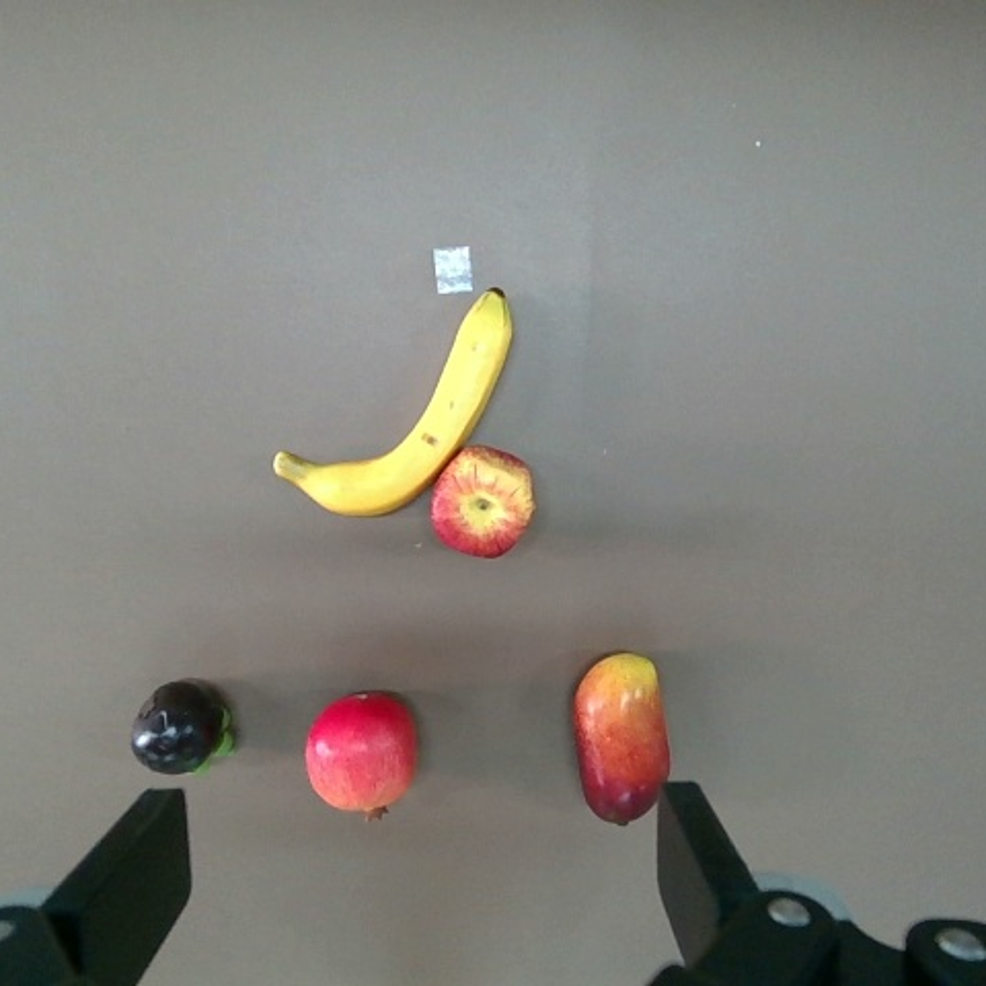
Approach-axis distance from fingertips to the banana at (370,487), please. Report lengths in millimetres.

367 mm

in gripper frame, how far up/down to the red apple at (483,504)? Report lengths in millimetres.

Up 31 mm

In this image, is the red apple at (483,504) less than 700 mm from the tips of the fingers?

Yes

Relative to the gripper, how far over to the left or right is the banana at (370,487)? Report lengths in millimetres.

Left 62 mm

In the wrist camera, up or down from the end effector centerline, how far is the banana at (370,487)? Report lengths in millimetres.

Up 40 mm

